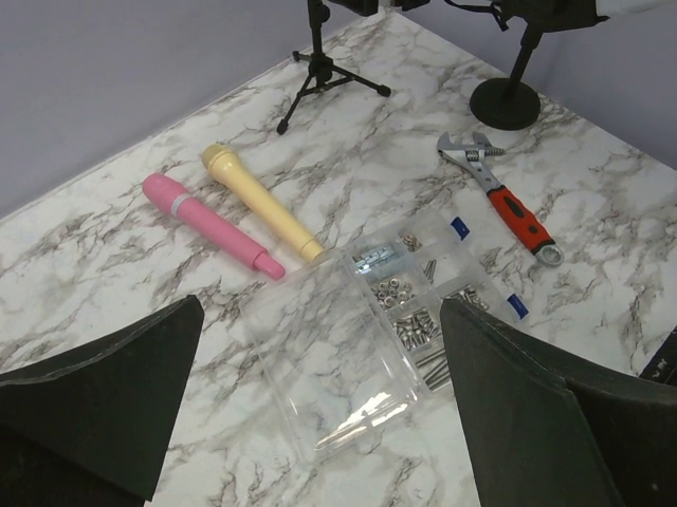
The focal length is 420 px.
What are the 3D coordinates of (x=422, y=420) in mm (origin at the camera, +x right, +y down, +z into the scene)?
(86, 172, 436)

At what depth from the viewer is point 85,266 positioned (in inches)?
21.11

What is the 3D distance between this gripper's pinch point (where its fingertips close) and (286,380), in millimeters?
336

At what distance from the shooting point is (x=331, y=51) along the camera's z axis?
753 millimetres

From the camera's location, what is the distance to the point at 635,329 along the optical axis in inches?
19.01

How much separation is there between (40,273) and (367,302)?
1.396 feet

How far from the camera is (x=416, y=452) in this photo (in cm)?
42.1

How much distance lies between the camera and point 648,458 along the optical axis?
0.055 metres

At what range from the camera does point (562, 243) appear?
54.2 centimetres

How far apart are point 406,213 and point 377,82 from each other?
0.278 metres

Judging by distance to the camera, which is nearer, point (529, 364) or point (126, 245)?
point (529, 364)

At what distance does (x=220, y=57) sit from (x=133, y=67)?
5.50 inches

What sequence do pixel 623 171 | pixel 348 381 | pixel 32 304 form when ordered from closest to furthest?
pixel 348 381 < pixel 32 304 < pixel 623 171

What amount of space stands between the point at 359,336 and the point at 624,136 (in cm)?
55.7

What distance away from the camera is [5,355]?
0.479 meters

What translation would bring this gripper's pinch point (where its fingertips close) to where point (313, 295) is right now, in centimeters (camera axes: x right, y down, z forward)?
(-2.8, 2.6, 36.1)

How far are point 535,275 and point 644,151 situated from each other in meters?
0.335

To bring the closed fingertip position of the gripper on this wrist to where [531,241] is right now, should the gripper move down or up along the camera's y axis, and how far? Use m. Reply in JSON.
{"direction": "up", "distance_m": 0.041}

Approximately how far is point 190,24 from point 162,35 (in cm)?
4.5

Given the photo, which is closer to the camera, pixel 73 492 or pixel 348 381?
pixel 73 492

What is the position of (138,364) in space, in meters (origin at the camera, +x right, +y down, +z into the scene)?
(-0.051, 0.027, 0.103)

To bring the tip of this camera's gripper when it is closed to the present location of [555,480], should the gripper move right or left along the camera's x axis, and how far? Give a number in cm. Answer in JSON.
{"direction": "right", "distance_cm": 4.5}

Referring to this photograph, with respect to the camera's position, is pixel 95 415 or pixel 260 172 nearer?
pixel 95 415

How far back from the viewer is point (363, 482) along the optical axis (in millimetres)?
408

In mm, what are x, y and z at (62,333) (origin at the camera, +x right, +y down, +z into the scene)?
(-333, 90, 491)

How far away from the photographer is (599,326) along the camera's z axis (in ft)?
1.588

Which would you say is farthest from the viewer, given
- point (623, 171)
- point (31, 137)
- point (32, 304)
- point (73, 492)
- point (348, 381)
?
point (623, 171)
